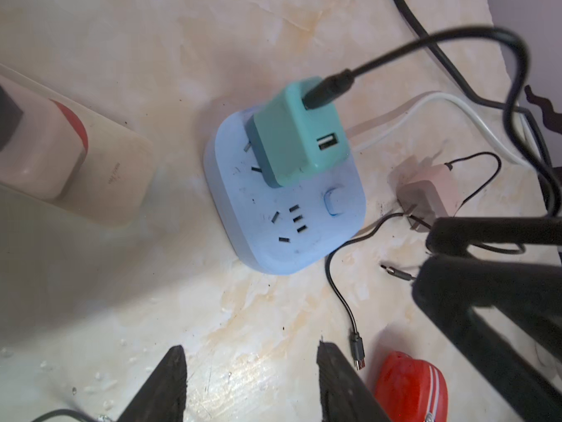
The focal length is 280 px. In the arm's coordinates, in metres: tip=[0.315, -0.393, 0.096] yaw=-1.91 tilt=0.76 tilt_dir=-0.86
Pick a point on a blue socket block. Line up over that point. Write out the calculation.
Blue socket block: pixel (277, 237)
Spot straight below the gripper: (191, 320)
Offset right in the picture ≈ 0.041 m
Offset up in the picture ≈ 0.045 m
Picture right, in the arm's axes = (cos(yaw), sin(yaw)) = (cos(-1.91), sin(-1.91)) = (-0.333, -0.943)
Picture up, in the arm's axes = (-sin(yaw), cos(yaw)) = (0.943, -0.333)
Move = offset right × picture right + offset up × picture up = 0.041 × (-0.333, -0.943) + 0.045 × (0.943, -0.333) = (0.029, -0.054) m
Goal = tip + move = (0.315, -0.393) + (0.029, -0.054) = (0.344, -0.447) m
Length of the move = √(0.029² + (-0.054)²) = 0.061 m
Lined up before moving (within 0.02 m)? 0.061 ≥ 0.02, so no
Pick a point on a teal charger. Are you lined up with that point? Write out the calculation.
Teal charger: pixel (299, 135)
Spot straight below the gripper: (191, 320)
Offset right in the picture ≈ 0.026 m
Offset up in the picture ≈ 0.083 m
Picture right, in the arm's axes = (cos(yaw), sin(yaw)) = (cos(-1.91), sin(-1.91)) = (-0.333, -0.943)
Picture up, in the arm's axes = (-sin(yaw), cos(yaw)) = (0.943, -0.333)
Move = offset right × picture right + offset up × picture up = 0.026 × (-0.333, -0.943) + 0.083 × (0.943, -0.333) = (0.070, -0.052) m
Goal = tip + move = (0.315, -0.393) + (0.070, -0.052) = (0.385, -0.445) m
Length of the move = √(0.070² + (-0.052)²) = 0.087 m
Lined up (within 0.02 m)? 0.087 ≥ 0.02, so no
